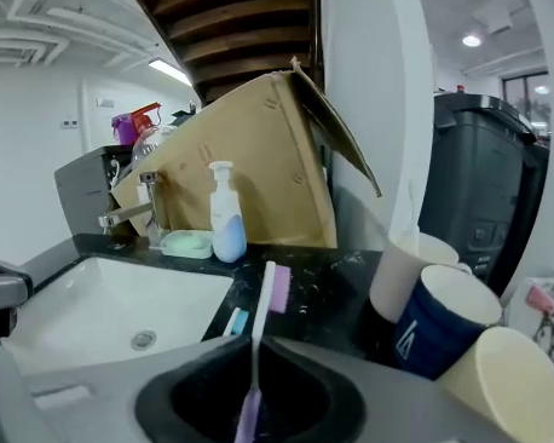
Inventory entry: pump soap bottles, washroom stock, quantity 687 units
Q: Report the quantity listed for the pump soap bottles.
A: The listed quantity is 687 units.
Q: Tell me how far it is between the white cup at (411, 271) and the black counter at (346, 281). Use inches. Format: JSON
A: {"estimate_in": 4.8}
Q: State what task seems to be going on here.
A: The gripper seems to be picking up or moving a toothbrush, perhaps to place it in one of the cups.
Q: From where the camera stands, is the black counter at (346, 281) or the cardboard box at (257, 167) closer? Format: JSON
A: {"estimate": "black counter"}
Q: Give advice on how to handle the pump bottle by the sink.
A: Grasp it around the body and keep it upright, without pressing down on the pump top.
Q: What is the true 3D distance from the cardboard box at (257, 167) to point (189, 303)? Use inches. Format: JSON
A: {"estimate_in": 11.1}
Q: Which has the lower depth value, point (357, 150) or the white cup at (411, 271)? Format: JSON
A: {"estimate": "white cup at (411, 271)"}
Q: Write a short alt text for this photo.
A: A gripper holds a toothbrush beside a white sink, with cups, a soap bottle and a cardboard box on a dark counter.
